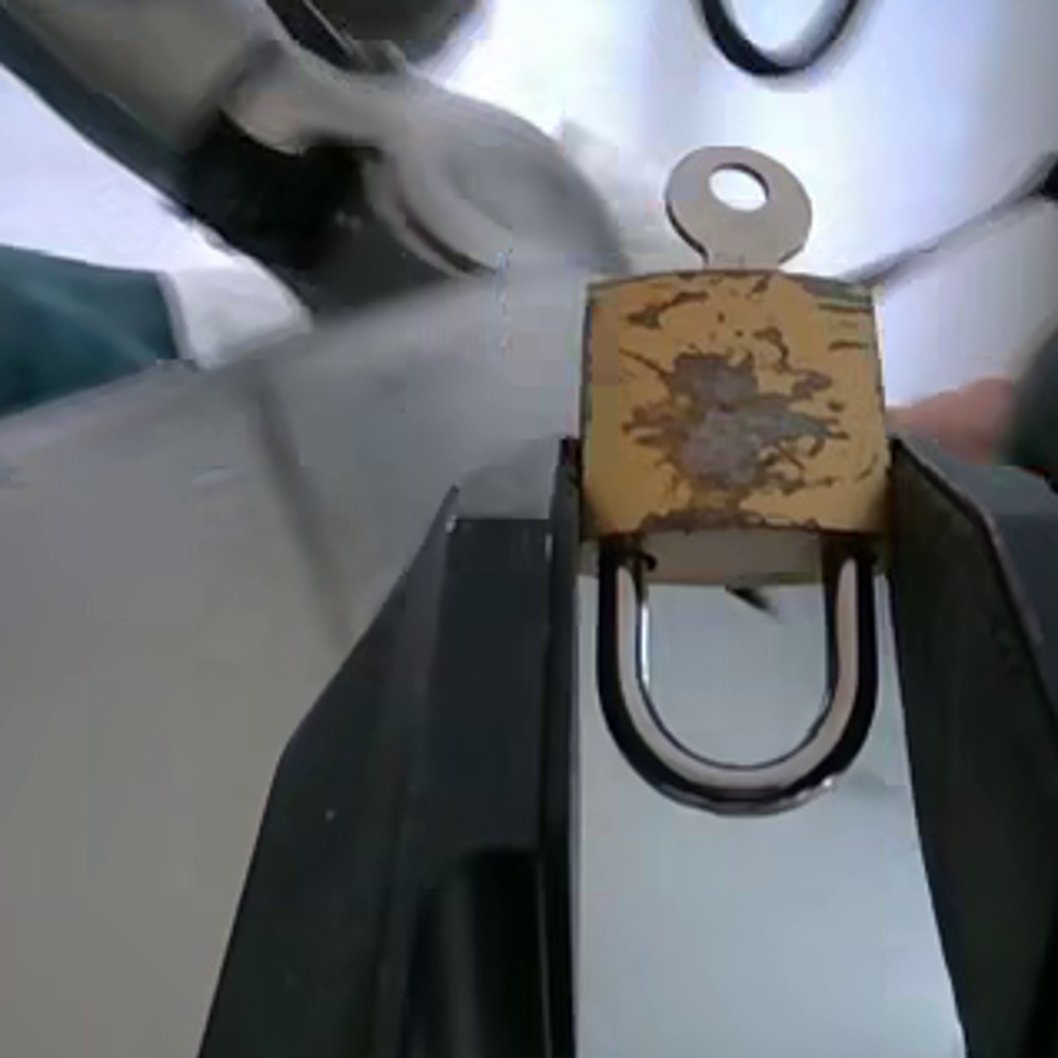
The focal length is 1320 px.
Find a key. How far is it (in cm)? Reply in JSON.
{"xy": [736, 207], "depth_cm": 12.1}
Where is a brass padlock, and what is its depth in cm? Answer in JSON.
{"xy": [730, 397], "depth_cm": 9.9}
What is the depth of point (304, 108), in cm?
35.3
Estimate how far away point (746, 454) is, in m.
0.096
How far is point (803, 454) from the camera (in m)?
0.097
